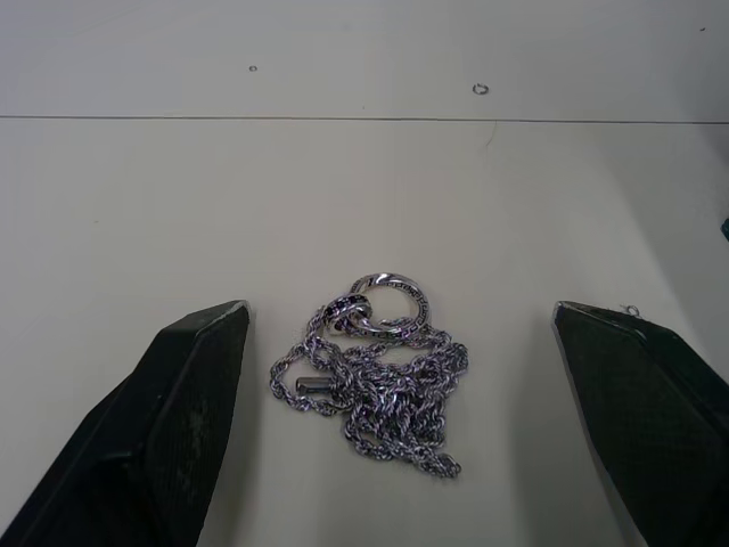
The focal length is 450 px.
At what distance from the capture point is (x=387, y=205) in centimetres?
13.1

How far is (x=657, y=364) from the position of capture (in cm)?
6.7

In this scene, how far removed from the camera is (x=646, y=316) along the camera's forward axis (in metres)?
0.109

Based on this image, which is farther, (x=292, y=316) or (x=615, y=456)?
(x=292, y=316)

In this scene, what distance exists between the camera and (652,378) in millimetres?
68

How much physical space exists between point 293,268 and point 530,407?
0.216 ft

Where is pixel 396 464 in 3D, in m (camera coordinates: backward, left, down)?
(-0.088, -0.006, 0.038)

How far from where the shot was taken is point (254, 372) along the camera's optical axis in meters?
0.100

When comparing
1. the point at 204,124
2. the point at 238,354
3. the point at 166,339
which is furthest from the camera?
the point at 204,124

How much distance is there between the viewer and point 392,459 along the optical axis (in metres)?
0.089

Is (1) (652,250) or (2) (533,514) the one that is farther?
(1) (652,250)

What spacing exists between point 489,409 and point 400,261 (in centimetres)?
4.3

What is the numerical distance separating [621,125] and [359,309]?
122mm

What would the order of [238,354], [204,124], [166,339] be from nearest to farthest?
[166,339], [238,354], [204,124]

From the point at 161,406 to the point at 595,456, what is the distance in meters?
0.082

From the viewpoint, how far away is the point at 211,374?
7.9cm

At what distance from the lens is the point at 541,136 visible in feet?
0.499

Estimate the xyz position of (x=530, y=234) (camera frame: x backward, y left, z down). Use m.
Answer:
(-0.125, -0.046, -0.011)

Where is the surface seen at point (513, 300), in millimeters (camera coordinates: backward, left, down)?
(-112, -37, 7)

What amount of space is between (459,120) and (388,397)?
0.351 feet

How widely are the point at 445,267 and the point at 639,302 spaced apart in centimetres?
4.9

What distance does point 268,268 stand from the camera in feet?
0.387

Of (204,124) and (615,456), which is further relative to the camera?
(204,124)
